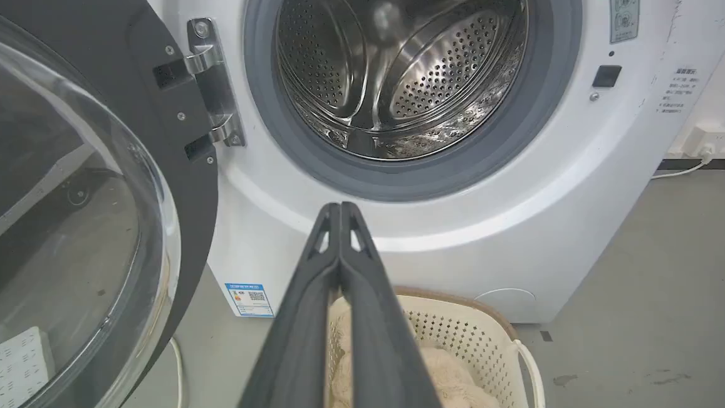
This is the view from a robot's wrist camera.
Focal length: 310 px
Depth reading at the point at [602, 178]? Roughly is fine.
366 millimeters.
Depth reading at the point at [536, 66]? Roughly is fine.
322 millimeters.
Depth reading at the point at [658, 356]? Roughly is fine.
557 millimeters.
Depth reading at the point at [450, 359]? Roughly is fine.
463 millimeters.
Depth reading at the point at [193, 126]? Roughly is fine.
290 millimeters.
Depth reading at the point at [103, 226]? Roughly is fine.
253 millimeters.
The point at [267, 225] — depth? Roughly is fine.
435 millimeters.
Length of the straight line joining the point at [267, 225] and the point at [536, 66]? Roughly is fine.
384 millimeters.
